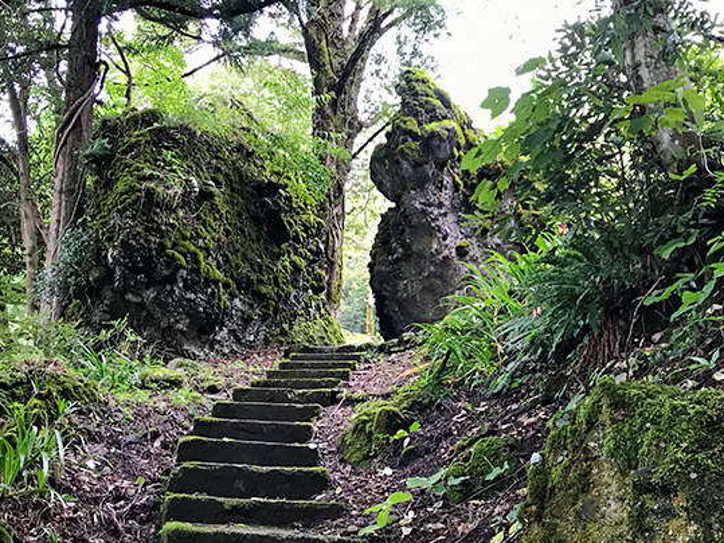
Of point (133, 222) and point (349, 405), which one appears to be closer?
point (349, 405)

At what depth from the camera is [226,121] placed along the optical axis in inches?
346

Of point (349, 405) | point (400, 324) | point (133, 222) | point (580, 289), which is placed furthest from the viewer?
point (400, 324)

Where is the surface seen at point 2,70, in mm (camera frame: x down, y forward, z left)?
(-2785, 8226, 4987)

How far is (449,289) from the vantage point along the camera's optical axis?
8.96 m

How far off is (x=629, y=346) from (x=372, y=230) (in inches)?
710

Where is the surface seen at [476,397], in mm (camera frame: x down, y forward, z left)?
(812, 3940, -740)

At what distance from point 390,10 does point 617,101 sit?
9.40 m

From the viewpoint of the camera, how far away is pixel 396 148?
30.5 feet

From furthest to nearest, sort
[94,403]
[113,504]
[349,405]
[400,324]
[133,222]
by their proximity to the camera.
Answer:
[400,324] → [133,222] → [349,405] → [94,403] → [113,504]

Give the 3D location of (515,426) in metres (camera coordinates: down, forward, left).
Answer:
(0.82, 3.21, -0.81)

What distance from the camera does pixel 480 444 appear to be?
124 inches

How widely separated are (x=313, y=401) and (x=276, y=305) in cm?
356

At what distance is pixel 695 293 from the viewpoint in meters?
2.55

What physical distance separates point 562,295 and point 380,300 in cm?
612

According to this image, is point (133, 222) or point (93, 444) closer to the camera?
point (93, 444)

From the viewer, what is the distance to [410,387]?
4.76 m

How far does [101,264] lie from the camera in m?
7.48

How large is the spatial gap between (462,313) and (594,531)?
126 inches

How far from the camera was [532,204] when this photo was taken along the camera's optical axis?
299cm

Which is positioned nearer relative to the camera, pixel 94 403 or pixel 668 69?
pixel 668 69

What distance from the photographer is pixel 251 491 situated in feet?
13.0

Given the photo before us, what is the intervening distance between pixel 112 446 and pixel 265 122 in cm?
647
